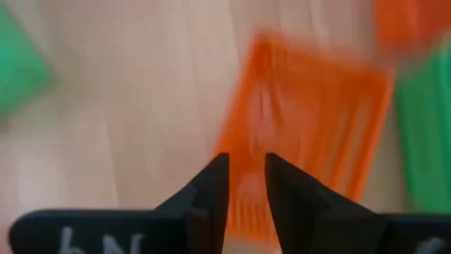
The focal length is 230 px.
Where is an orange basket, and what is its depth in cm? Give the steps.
Position in the image: (309, 109)
Endpoints: (224, 126), (367, 172)
Size in the image = √((367 - 224)² + (172 - 126)²) = 150 px
Real size ≈ 15.2 cm
Distance from the camera = focal length × real size / size in the image = 230 × 15.2 / 150 = 23.3 cm
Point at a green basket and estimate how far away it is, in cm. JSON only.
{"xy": [423, 85], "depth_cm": 19.1}
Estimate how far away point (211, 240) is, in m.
0.065
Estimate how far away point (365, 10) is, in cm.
23.3
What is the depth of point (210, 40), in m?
0.231
